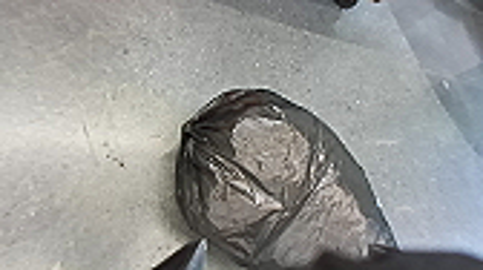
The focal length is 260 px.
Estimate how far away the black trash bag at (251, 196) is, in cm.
39.6
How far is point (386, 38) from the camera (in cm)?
113.2
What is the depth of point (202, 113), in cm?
43.9
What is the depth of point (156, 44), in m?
0.588
